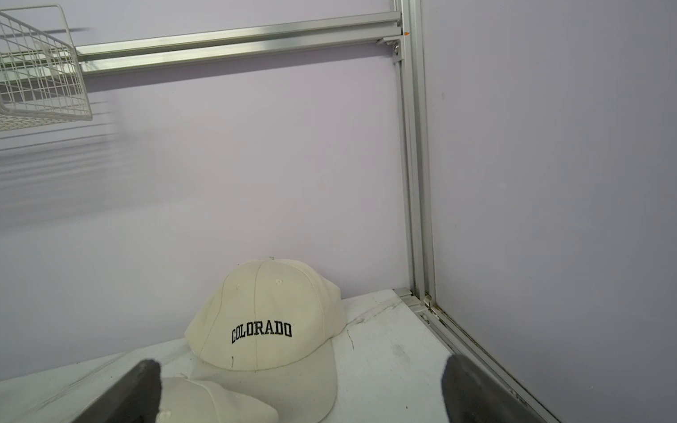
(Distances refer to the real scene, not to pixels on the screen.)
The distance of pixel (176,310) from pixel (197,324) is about 7.1 centimetres.
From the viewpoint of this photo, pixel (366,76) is 46.1 centimetres away.
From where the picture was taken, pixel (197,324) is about 41.4 centimetres away.
